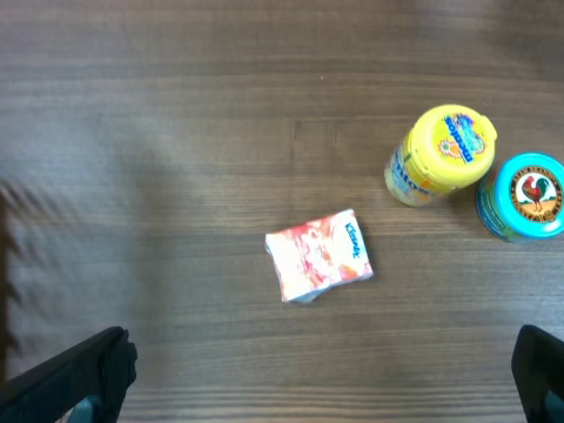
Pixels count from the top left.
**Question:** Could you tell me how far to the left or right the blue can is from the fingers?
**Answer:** Right by 0.168 meters.

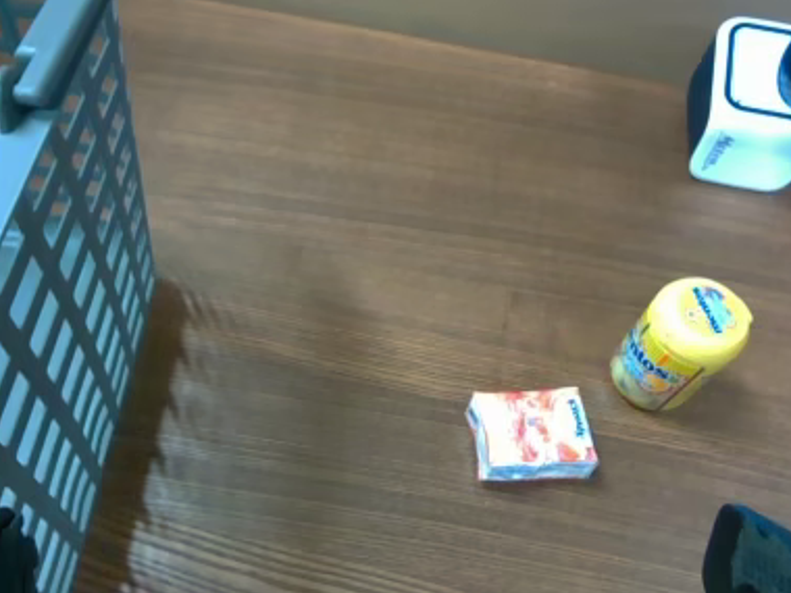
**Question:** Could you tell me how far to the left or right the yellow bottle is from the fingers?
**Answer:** Right by 0.187 meters.

